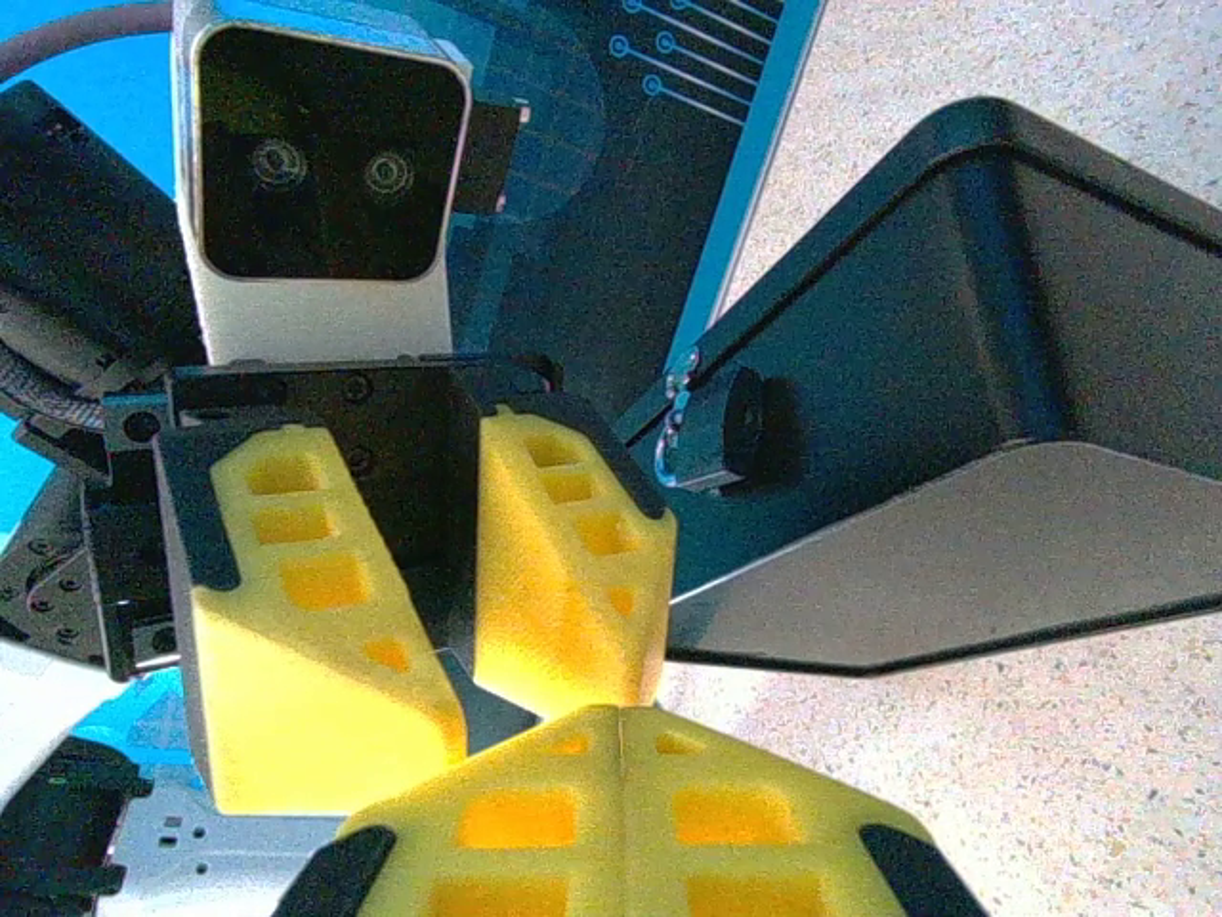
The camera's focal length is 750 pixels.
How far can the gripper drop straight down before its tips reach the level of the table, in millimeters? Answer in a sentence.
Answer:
The tool tip's height over the table is 244 millimetres.
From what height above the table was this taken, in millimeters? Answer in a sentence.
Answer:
The camera is 285 millimetres above the table.
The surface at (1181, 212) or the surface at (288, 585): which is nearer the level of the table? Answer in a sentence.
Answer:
Of the surface at (1181, 212) and the surface at (288, 585), the surface at (1181, 212) is lower.
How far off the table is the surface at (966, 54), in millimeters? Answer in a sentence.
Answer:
Measured up from the table, the surface at (966, 54) is at 0 millimetres.
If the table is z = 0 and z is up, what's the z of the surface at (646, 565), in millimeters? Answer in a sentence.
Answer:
Measured up from the table, the surface at (646, 565) is at 235 millimetres.
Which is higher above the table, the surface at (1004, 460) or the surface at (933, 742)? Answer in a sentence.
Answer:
Of the surface at (1004, 460) and the surface at (933, 742), the surface at (1004, 460) is higher.
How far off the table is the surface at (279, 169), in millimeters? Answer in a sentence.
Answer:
Relative to the table, the height of the surface at (279, 169) is 304 millimetres.
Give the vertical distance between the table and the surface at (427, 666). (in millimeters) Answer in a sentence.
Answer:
The surface at (427, 666) is 269 millimetres above the table.
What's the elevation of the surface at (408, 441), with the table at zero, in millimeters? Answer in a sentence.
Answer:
The surface at (408, 441) is 271 millimetres above the table.
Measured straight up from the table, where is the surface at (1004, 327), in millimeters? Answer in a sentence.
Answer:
Measured up from the table, the surface at (1004, 327) is at 169 millimetres.
